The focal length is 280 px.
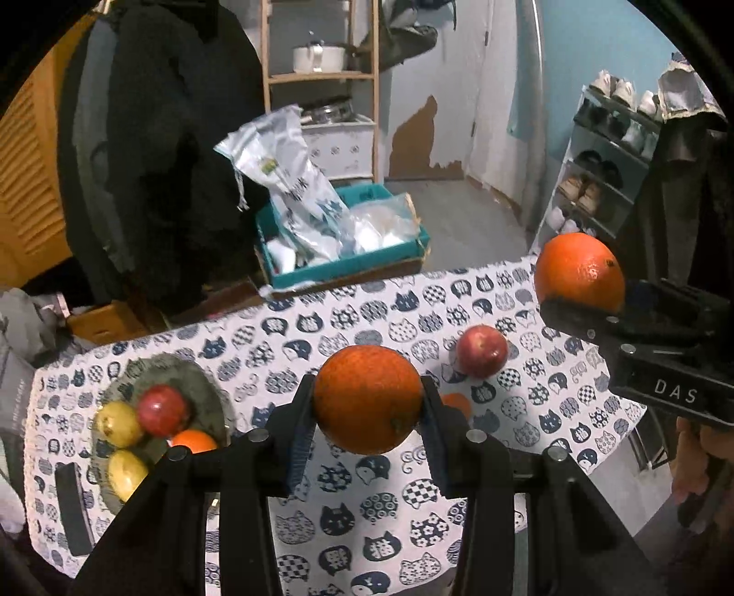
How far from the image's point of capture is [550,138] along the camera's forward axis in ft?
3.342

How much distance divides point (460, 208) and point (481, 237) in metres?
0.296

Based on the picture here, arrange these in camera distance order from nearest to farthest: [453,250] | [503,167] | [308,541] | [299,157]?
[308,541] → [299,157] → [453,250] → [503,167]

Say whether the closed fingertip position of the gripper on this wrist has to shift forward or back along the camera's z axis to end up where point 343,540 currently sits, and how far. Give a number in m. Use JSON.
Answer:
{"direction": "forward", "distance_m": 0.079}

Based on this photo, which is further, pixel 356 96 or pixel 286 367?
pixel 356 96

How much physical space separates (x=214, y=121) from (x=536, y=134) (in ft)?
4.785

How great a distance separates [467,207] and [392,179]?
511 millimetres

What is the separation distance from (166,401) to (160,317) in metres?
0.689

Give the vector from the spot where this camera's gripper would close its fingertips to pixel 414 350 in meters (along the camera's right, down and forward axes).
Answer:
(0.071, 0.024, 0.267)

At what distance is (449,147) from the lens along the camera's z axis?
5.166ft

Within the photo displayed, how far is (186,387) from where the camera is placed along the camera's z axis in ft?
1.078

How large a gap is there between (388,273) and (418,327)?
21.5 centimetres

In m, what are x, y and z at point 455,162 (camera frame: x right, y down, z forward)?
(0.619, -1.003, 1.675)

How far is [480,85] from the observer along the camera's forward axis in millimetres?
1252

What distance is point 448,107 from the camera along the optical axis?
4.413 ft

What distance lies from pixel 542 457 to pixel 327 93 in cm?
107.4

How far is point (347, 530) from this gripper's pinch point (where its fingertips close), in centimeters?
21.0

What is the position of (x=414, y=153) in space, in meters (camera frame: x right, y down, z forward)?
(0.312, -0.976, 1.552)

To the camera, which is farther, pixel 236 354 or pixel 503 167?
pixel 503 167

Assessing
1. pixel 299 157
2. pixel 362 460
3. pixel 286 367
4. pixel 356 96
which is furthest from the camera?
pixel 356 96

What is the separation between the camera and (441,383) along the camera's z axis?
0.364 meters

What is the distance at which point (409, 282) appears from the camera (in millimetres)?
453

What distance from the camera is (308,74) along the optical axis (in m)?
0.517

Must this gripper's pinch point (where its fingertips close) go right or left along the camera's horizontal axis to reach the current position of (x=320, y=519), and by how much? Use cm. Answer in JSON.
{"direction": "left", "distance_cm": 4.4}

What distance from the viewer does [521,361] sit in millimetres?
387

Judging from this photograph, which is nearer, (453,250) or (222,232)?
(222,232)

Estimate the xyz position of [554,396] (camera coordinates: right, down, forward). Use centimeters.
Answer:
(28.5, 13.2, 33.9)
